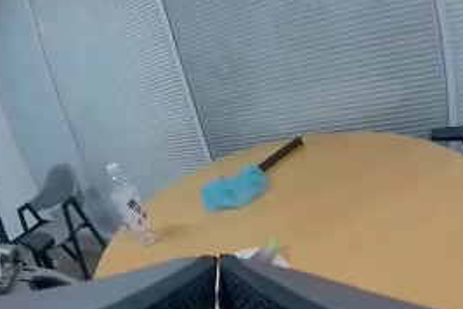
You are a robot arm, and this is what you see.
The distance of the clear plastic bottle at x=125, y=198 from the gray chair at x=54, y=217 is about 154 cm.
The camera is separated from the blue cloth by 73 cm.
